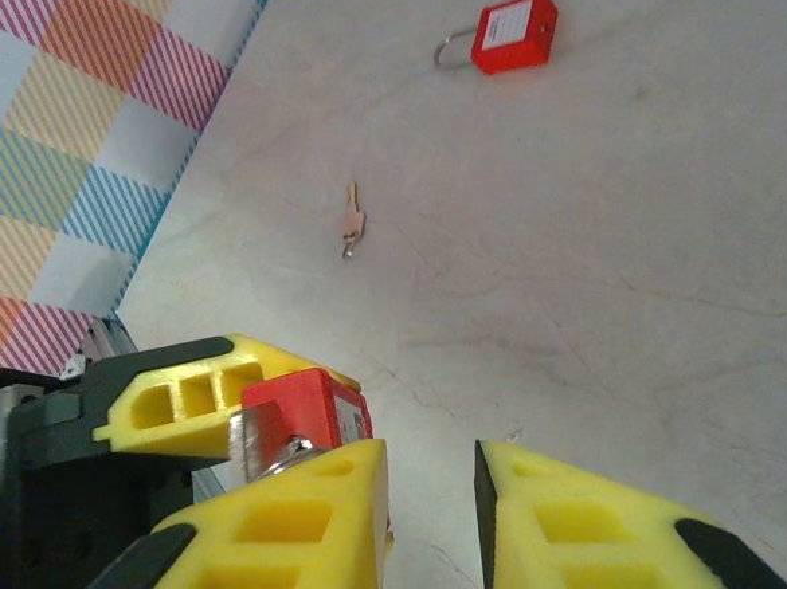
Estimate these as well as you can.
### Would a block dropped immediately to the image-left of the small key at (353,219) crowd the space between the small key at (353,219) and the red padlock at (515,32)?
No

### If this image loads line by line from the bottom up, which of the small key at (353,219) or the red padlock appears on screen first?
The small key

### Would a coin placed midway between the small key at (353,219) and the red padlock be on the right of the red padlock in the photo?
No

